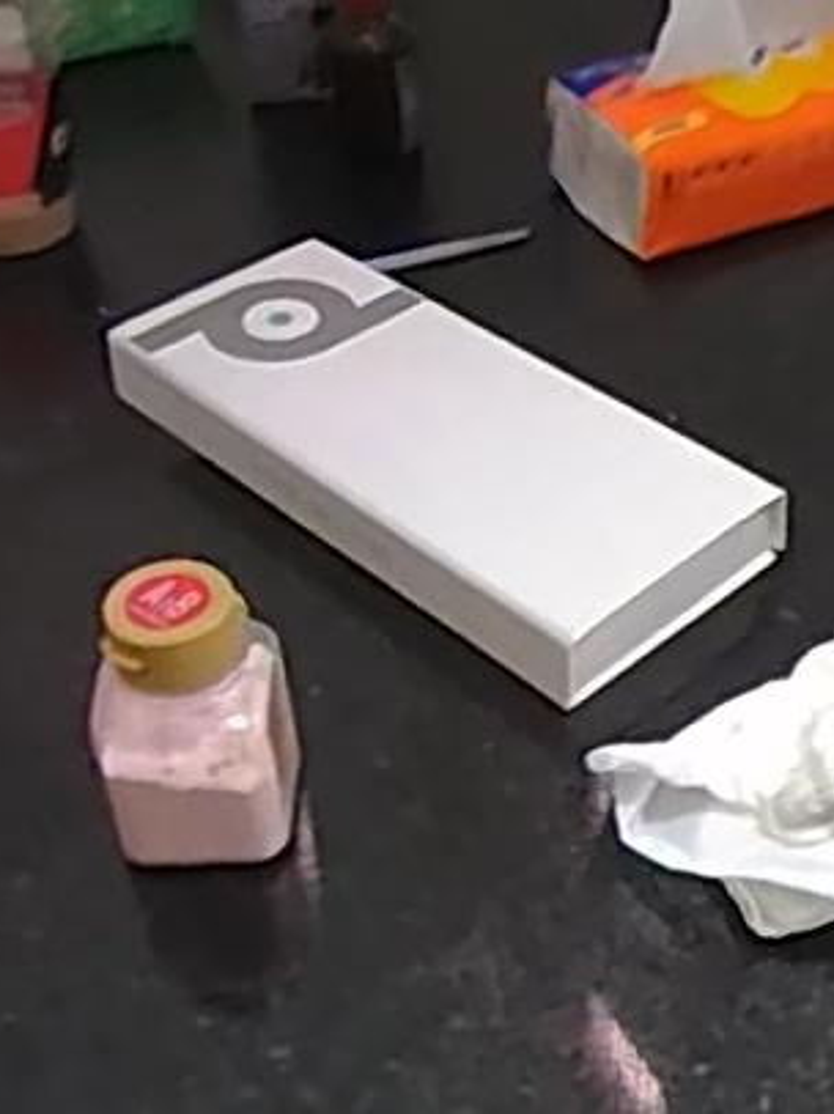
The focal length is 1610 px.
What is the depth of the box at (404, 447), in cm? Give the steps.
Opposite edges: (203, 287), (702, 616)
Real size ≈ 19.1 cm
Apparent size = √((702 − 203)² + (616 − 287)²) = 598 px
Depth = focal length × real size ÷ apparent size = 1610 × 19.1 ÷ 598 = 51.4 cm
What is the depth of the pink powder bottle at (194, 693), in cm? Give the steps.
Opposite edges: (171, 556), (216, 865)
Real size ≈ 7.5 cm
Apparent size = √((216 − 171)² + (865 − 556)²) = 312 px
Depth = focal length × real size ÷ apparent size = 1610 × 7.5 ÷ 312 = 38.7 cm
